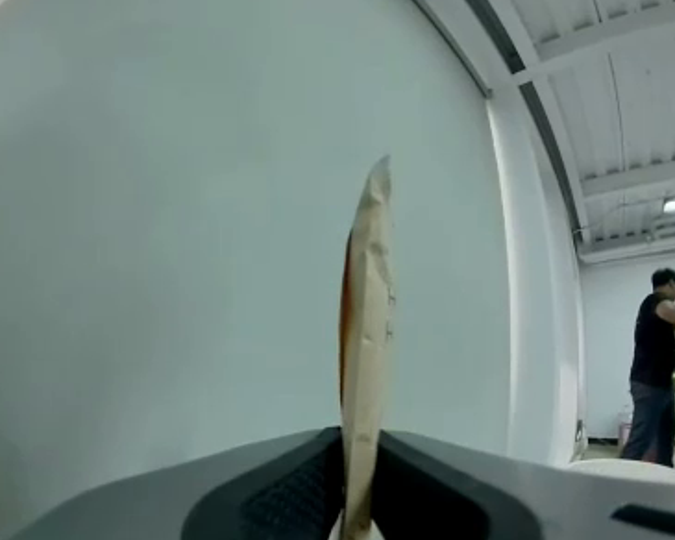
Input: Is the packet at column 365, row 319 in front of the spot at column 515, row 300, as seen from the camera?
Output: Yes.
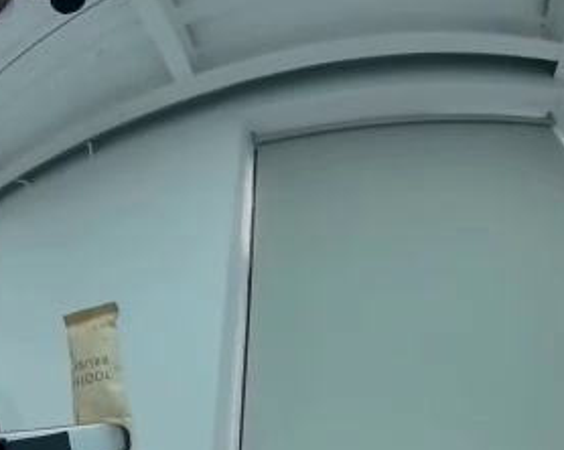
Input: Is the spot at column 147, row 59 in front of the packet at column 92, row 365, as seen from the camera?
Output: No.
